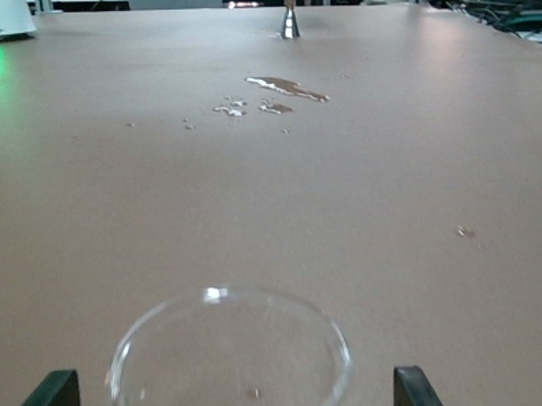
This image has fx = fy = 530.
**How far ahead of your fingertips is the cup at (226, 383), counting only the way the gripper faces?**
22 mm

